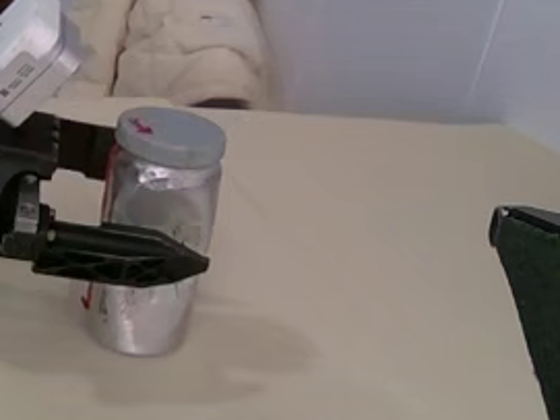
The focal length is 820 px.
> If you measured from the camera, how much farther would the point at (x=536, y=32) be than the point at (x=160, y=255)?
Close to 22.4 inches.
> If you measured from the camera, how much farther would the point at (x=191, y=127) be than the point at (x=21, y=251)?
Close to 2.1 inches.
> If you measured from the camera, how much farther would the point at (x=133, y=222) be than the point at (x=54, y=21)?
Close to 2.3 inches.
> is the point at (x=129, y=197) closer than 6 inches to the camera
No.
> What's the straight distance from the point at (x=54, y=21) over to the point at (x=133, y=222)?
I'd say 3.8 inches.
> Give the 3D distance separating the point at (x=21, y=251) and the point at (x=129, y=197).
Around 2.2 inches.
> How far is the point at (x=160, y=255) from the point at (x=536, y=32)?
approx 27.0 inches
